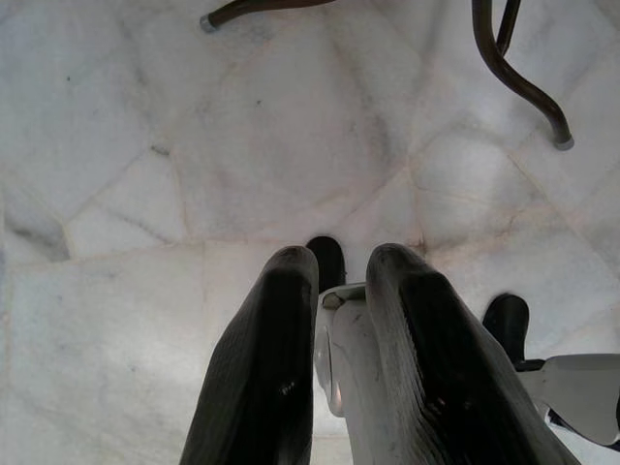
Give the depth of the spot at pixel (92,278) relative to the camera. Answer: around 643 mm
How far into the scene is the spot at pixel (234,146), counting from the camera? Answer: around 655 mm
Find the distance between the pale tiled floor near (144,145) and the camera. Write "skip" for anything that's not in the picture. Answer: around 653 mm
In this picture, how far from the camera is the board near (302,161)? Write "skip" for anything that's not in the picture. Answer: skip
